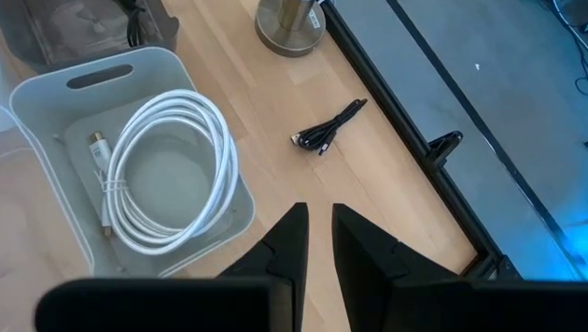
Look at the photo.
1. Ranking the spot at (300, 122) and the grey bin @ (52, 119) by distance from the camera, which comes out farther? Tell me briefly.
The spot at (300, 122), I'd say.
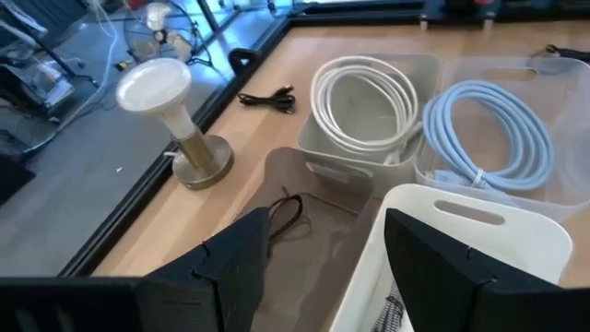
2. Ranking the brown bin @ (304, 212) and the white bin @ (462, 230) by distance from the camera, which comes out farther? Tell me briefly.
The brown bin, I'd say.
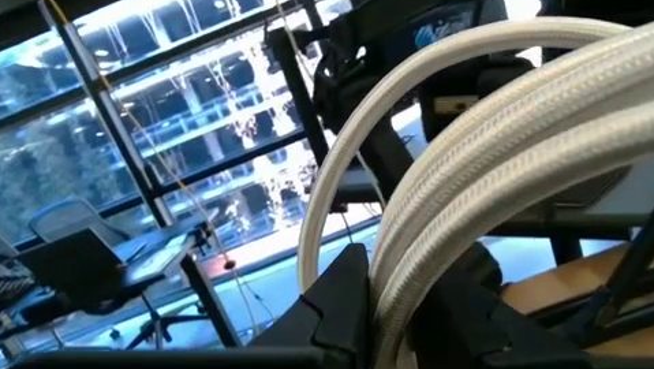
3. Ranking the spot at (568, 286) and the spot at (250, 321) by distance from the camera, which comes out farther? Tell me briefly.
The spot at (250, 321), I'd say.
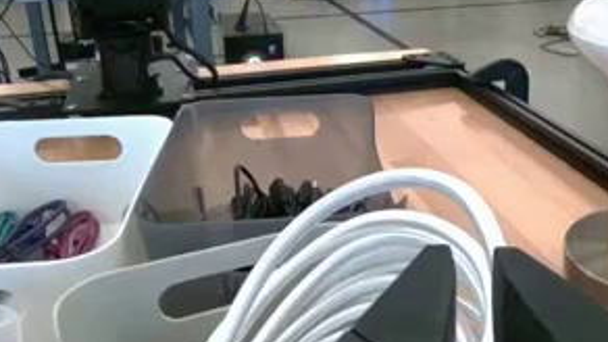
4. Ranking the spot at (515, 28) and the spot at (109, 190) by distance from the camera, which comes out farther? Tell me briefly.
The spot at (515, 28), I'd say.
